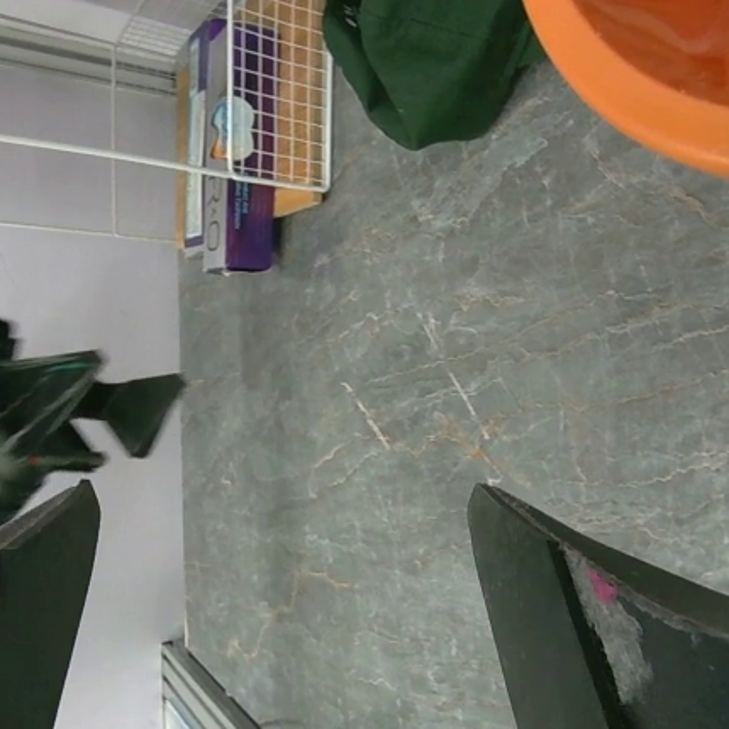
TCP lateral offset to the purple toothpaste box @ (229, 212) = 4.4 cm to the left
the orange tub @ (723, 85) lateral offset from the jaws = 7.3 cm to the right
fingertip approach offset of the purple toothpaste box @ (229, 212) = 37.3 cm
the orange tub @ (723, 85) forward distance from tips along the gripper's axis = 2.9 cm
